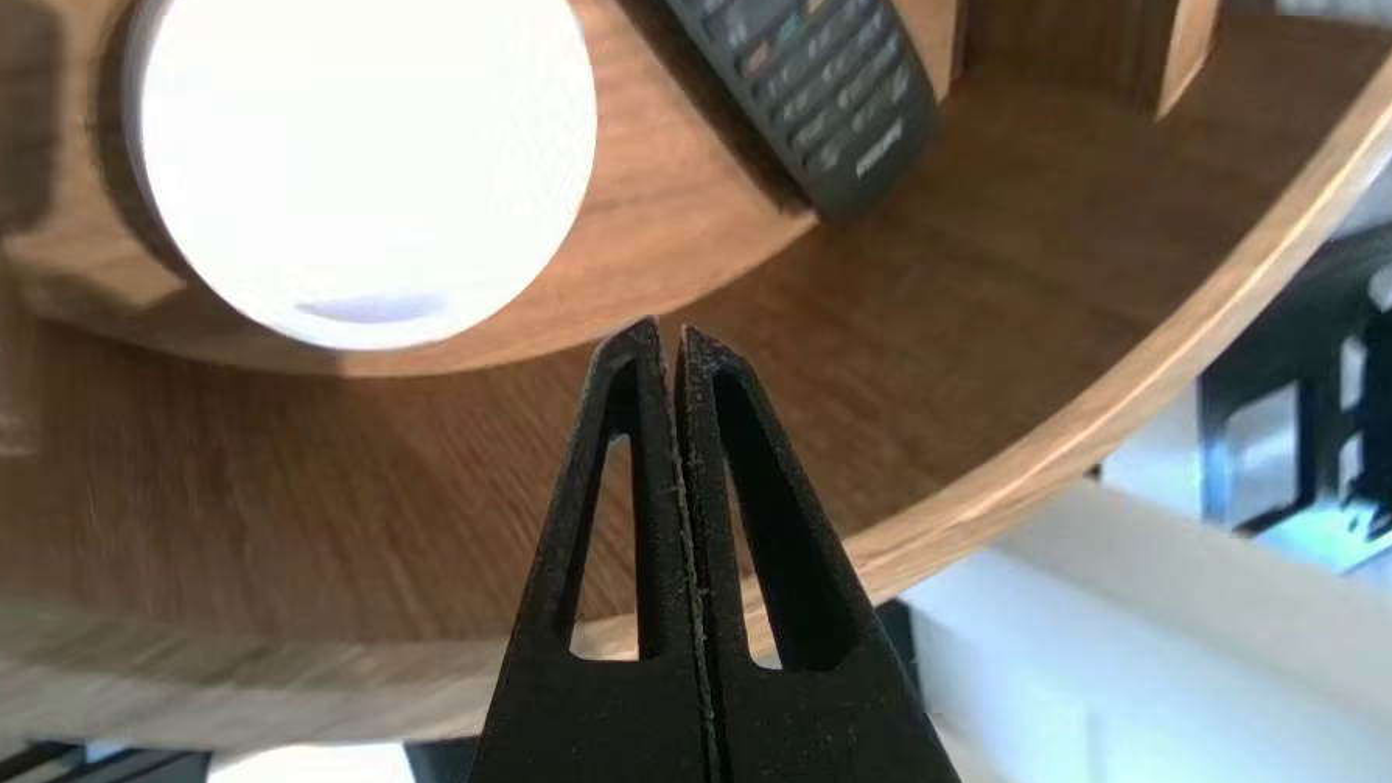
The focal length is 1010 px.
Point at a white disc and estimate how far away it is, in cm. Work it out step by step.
Location: (360, 67)
Endpoints: (166, 229), (568, 5)
Size in pixels = sqrt((568 - 166)^2 + (229 - 5)^2) = 460 px
Physical size ≈ 7.8 cm
Depth = focal length * physical size / size in pixels = 1010 * 7.8 / 460 = 17.1 cm
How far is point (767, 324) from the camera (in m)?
0.264
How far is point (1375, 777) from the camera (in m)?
0.192
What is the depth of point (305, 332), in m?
0.181
